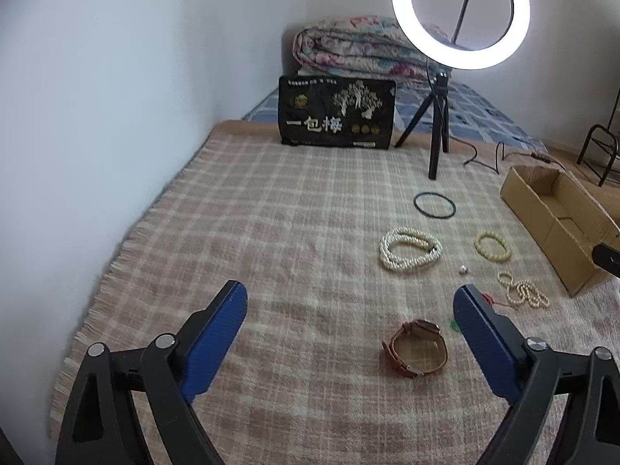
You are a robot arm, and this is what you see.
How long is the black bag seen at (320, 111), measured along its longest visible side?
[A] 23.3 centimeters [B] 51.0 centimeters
A
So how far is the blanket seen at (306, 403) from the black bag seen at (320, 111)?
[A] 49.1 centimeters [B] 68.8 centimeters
A
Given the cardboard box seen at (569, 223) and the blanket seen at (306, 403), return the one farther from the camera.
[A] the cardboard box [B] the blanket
A
